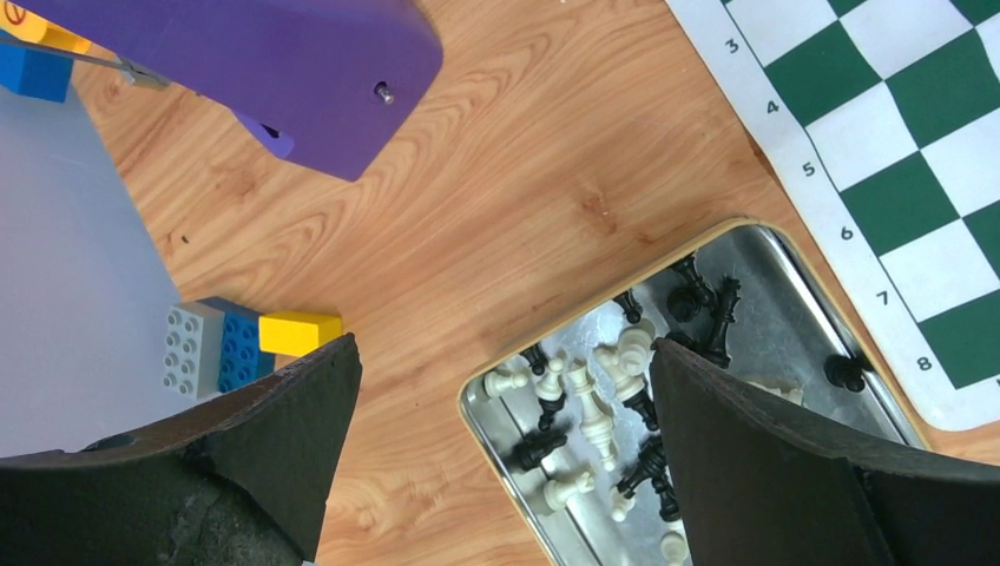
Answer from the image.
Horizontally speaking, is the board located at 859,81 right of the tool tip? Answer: Yes
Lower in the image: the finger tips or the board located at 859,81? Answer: The finger tips
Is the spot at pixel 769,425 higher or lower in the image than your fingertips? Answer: Lower
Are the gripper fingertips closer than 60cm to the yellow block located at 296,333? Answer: Yes
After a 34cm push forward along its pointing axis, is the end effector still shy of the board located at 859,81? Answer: No
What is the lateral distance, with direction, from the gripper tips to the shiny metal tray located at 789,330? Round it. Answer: Right: 15cm
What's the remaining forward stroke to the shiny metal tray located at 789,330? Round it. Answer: 7cm
